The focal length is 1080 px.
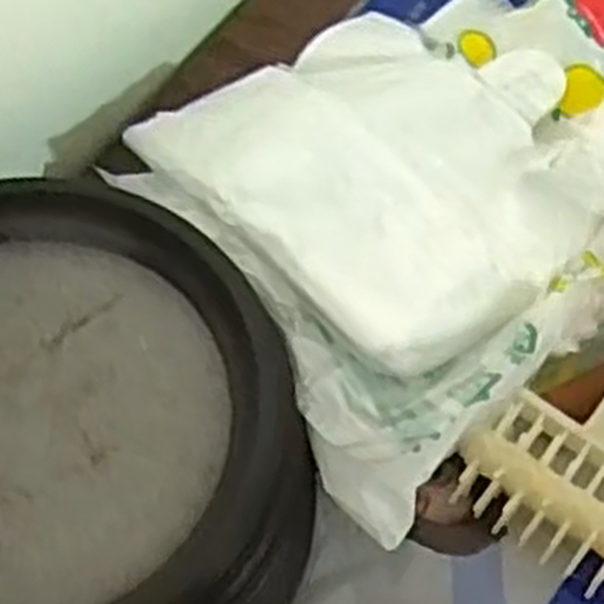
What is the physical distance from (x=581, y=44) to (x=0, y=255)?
353 millimetres

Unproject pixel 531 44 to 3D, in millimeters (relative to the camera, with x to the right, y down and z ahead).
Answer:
(137, -150, 658)

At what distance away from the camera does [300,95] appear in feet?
2.052

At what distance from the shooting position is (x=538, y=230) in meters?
0.556

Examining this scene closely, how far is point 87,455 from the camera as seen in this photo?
0.502 metres

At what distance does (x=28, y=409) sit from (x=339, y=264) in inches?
6.42

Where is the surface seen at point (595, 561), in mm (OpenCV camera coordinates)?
(149, 131, 529)

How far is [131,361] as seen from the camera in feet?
1.726

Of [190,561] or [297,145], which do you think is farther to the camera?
[297,145]

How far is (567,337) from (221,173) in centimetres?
20.6

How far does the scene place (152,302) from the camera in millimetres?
545

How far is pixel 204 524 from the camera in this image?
481mm

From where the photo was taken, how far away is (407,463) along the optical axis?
49.4 centimetres

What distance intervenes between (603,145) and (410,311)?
16.2cm

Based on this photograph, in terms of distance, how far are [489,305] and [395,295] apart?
4.7cm

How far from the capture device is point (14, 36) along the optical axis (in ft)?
1.968

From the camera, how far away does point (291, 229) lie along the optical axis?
548mm

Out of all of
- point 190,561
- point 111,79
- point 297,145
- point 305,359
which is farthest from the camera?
point 111,79

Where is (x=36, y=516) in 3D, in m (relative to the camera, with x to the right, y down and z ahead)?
(-0.121, 0.098, 0.490)

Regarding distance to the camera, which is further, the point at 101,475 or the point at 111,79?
the point at 111,79

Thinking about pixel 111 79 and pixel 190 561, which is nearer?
pixel 190 561

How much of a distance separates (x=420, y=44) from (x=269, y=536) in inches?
13.16

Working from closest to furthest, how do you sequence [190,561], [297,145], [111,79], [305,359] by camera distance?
[190,561], [305,359], [297,145], [111,79]
